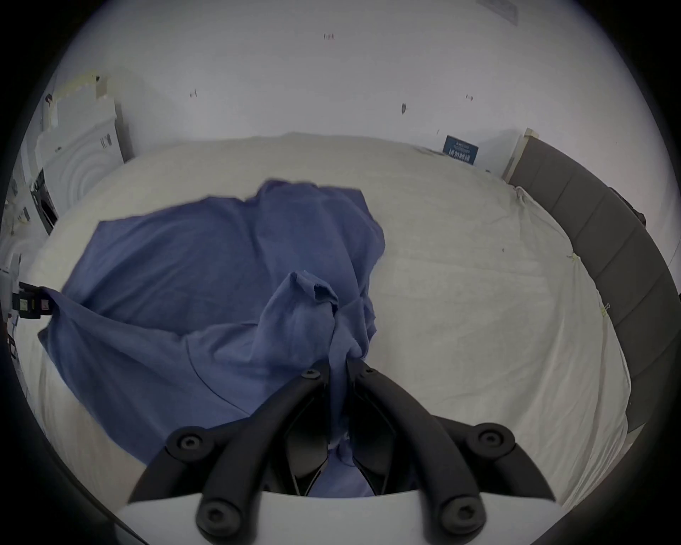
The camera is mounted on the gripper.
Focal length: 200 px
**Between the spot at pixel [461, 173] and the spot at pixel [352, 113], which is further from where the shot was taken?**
spot at pixel [352, 113]

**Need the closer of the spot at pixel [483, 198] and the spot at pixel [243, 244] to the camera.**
spot at pixel [243, 244]

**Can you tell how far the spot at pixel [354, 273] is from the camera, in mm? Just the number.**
184

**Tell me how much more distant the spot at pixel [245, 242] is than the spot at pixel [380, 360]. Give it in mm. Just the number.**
49

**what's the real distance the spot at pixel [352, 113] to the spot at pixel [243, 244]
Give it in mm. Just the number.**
775

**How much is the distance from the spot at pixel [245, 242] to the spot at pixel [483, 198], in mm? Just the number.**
550

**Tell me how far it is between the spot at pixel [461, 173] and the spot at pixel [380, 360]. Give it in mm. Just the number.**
658

